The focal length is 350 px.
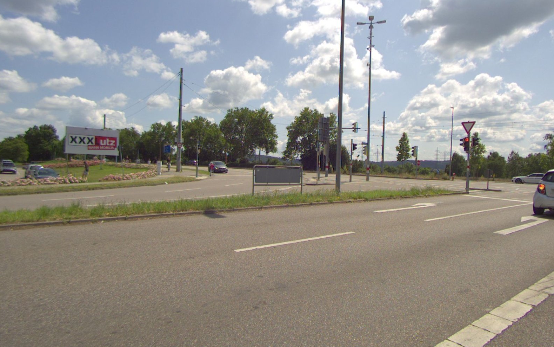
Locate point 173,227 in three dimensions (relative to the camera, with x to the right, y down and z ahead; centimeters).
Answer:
(-206, 104, 694)

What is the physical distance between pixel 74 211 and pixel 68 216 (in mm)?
304

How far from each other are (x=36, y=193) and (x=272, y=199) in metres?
13.0

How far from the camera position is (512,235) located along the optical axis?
754 centimetres

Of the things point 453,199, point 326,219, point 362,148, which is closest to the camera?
point 326,219

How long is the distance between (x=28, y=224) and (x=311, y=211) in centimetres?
647

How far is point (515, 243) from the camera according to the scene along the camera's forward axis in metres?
6.83

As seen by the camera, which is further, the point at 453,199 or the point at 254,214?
the point at 453,199

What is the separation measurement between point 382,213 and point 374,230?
8.01ft

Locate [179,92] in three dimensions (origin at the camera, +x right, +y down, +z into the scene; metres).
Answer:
(-11.62, -9.18, 41.21)

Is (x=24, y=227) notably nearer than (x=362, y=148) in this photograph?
Yes

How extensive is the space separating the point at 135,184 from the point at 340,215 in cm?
1773

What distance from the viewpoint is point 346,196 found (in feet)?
42.7

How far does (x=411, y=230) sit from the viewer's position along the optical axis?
767cm

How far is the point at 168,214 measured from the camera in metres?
8.44

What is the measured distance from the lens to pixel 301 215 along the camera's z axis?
29.8 feet

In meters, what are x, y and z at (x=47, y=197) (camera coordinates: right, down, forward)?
(-9.52, 0.95, 14.51)

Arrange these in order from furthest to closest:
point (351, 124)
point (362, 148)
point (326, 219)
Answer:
point (351, 124) > point (362, 148) > point (326, 219)

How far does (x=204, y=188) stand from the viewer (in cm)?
1977

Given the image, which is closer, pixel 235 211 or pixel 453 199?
pixel 235 211

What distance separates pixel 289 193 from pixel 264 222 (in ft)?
12.4

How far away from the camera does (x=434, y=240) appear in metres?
6.62

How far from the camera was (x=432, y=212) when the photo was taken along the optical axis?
10.3 metres
